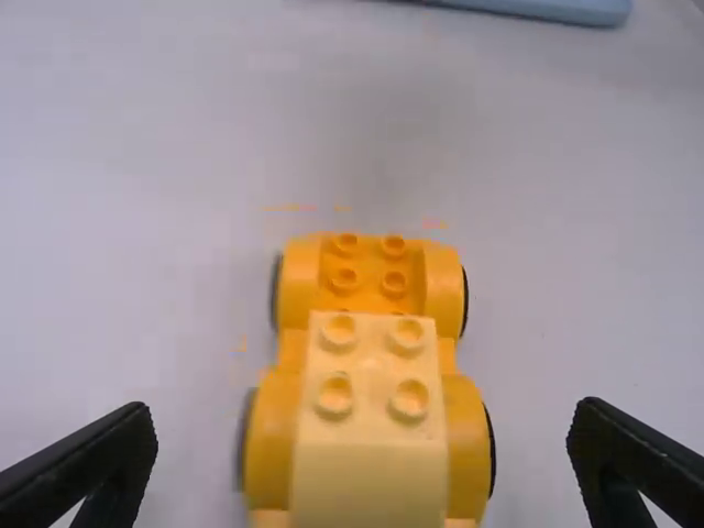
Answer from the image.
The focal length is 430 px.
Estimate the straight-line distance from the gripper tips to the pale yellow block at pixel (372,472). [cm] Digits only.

1.0

